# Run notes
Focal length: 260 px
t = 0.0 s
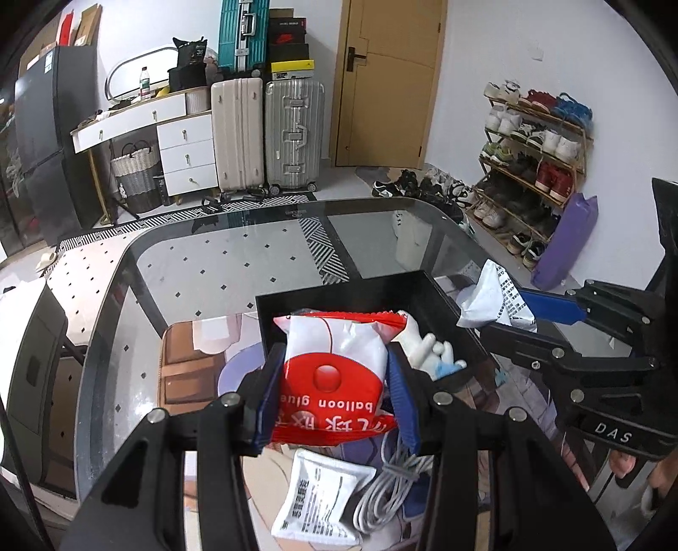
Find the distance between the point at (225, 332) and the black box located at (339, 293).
13.6 cm

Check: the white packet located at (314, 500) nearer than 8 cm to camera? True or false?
False

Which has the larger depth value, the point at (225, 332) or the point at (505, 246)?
The point at (505, 246)

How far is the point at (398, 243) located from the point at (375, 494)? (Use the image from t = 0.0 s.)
45.3 cm

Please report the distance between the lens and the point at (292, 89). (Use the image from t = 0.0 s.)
111.6 cm

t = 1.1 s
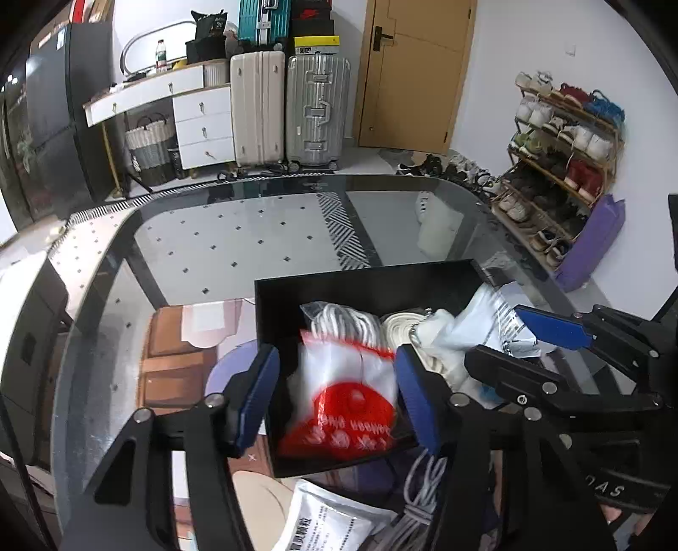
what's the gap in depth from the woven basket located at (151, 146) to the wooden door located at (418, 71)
34.5 cm

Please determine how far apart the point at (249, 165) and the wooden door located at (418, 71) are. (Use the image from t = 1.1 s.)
148.4 cm

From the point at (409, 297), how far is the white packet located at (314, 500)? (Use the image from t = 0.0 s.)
22.3 cm

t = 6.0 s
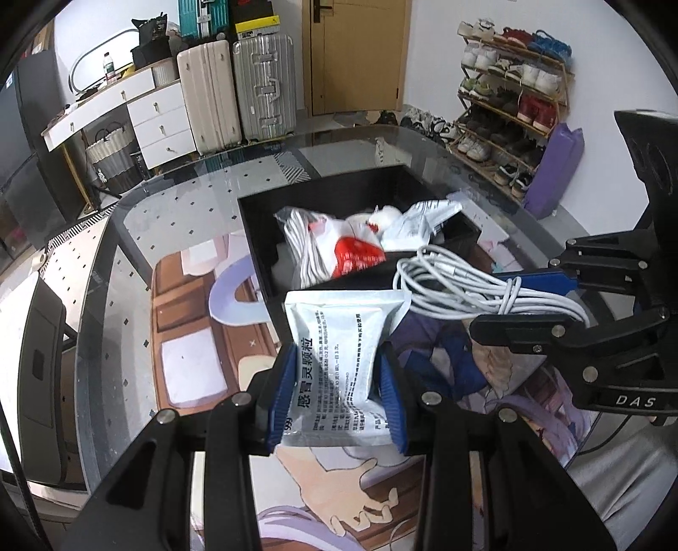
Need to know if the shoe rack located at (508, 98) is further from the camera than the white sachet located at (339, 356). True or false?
True

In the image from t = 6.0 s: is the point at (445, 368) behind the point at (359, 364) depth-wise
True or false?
True

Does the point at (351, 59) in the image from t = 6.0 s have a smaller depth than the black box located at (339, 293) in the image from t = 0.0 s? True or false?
False

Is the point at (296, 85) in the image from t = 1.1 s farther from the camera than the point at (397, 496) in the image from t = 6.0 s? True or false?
True

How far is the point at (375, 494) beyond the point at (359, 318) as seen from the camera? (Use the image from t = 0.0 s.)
2.4 cm

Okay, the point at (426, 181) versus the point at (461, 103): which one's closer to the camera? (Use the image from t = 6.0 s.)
The point at (426, 181)

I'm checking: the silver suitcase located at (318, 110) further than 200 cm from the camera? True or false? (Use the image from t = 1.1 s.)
False

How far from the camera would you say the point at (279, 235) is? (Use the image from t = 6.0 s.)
23.8 cm

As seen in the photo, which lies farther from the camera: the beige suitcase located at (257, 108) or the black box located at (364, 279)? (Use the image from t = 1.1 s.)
The beige suitcase

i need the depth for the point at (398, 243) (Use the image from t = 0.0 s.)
51.7 cm

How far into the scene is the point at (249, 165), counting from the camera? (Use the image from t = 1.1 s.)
137.7 cm

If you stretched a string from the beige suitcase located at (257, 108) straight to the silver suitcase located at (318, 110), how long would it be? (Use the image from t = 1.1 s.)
33.5 cm

